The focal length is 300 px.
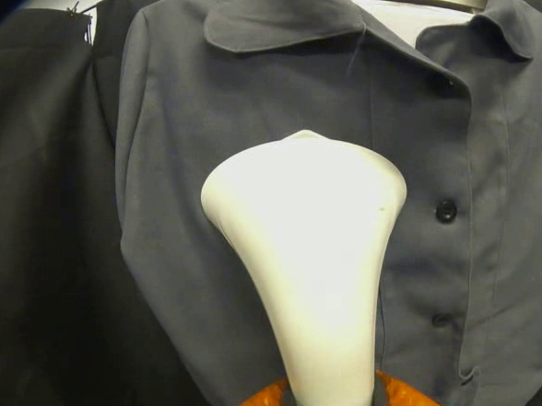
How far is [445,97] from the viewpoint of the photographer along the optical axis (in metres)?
0.159

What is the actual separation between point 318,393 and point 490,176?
7.57 inches

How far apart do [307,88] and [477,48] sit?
0.130 metres

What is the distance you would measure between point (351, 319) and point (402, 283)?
103 mm

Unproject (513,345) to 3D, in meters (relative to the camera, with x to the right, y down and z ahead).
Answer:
(0.240, 0.157, 0.196)

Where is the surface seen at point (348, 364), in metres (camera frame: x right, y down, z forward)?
(0.029, 0.073, 0.100)

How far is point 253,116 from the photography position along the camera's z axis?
187mm

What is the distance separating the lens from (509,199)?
174 millimetres

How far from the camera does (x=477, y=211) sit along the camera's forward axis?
17.5 cm

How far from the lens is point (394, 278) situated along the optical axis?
0.193 meters

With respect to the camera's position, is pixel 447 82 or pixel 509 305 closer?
pixel 447 82

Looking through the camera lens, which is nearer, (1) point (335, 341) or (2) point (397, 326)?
(1) point (335, 341)

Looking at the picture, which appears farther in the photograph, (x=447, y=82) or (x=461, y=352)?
(x=461, y=352)

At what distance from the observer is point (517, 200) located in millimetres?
174

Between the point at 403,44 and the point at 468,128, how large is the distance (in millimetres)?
77

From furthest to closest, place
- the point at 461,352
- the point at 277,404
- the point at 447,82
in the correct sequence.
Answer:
the point at 461,352, the point at 447,82, the point at 277,404

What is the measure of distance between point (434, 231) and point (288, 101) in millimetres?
137

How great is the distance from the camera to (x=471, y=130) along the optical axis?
0.167 m

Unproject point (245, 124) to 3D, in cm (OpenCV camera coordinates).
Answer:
(-1.8, -5.7, 18.7)

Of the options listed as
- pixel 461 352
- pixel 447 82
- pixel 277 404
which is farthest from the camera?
pixel 461 352

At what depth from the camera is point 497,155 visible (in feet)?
0.554

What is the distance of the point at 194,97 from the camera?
0.190m

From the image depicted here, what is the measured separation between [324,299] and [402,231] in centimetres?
10.0
